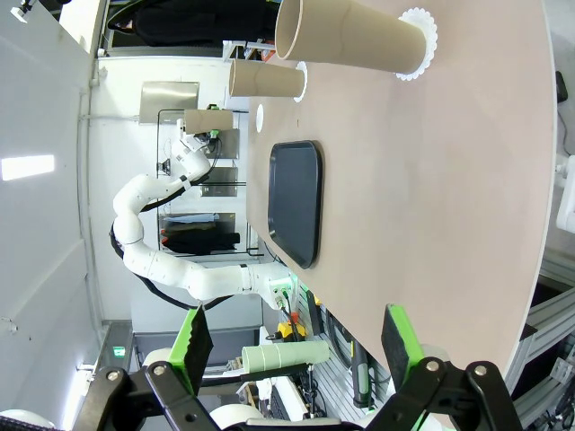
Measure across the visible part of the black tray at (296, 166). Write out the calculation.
Actual size: about 26.3 cm
Edge pixels: (292, 258), (297, 141)
Size in the image = sqrt((297 - 292)^2 + (258 - 141)^2) = 117 px
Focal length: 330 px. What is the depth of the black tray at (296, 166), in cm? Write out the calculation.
Distance = focal length * actual size / size in the image = 330 * 26.3 / 117 = 74.2 cm
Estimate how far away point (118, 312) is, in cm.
431.0
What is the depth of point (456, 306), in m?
0.297
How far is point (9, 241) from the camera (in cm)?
185.5
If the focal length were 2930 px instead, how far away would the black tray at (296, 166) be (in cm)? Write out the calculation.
Distance = focal length * actual size / size in the image = 2930 * 26.3 / 117 = 658.6 cm
